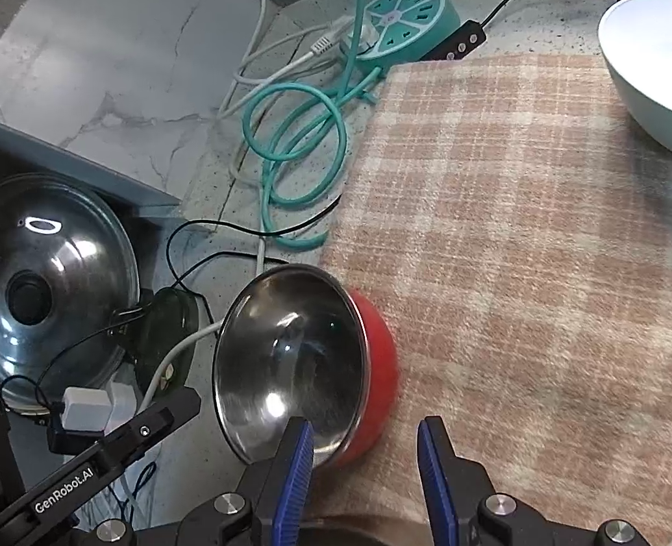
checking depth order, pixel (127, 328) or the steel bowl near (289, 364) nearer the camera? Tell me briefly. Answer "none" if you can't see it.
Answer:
Looks like the steel bowl near (289, 364).
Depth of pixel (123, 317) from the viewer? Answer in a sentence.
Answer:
Pixel (123, 317) sits about 44.2 cm away.
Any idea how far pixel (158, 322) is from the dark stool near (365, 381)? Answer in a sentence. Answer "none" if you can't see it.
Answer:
none
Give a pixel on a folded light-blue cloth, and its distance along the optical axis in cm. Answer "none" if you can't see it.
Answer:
none
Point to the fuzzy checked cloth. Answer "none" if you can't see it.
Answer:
(589, 276)
